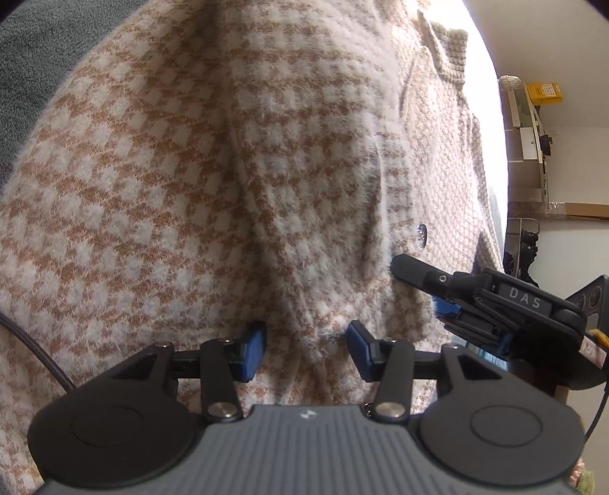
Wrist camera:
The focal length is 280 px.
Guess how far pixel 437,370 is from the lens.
84mm.
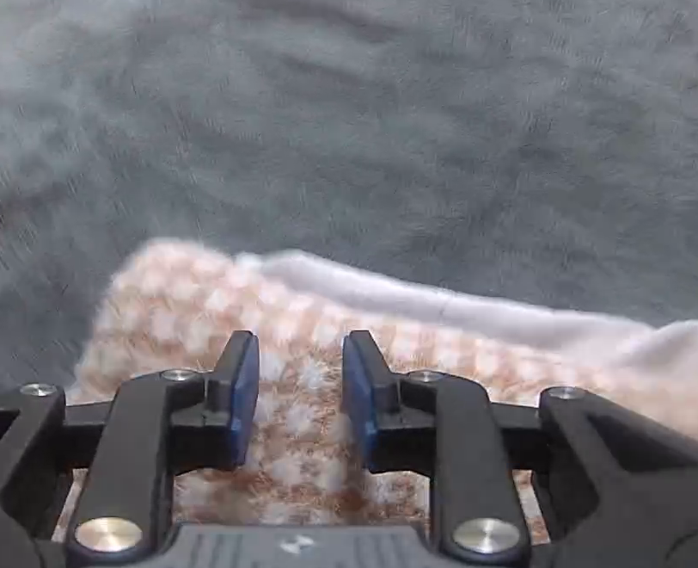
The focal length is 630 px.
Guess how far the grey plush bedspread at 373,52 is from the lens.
363mm.
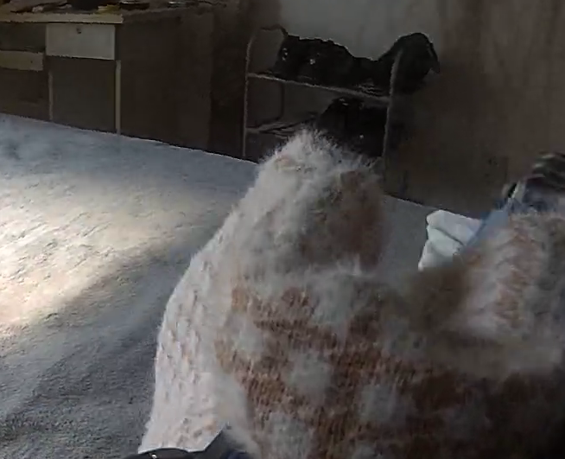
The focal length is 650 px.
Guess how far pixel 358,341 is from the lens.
113mm.
